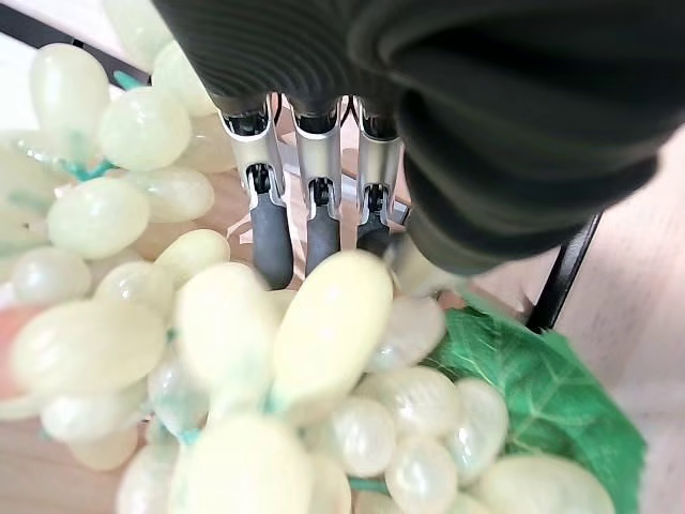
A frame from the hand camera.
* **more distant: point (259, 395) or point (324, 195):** point (324, 195)
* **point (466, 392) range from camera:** 11.6 centimeters
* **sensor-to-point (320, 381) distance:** 8.6 centimeters
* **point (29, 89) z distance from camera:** 11.9 centimeters
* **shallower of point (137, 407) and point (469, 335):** point (137, 407)
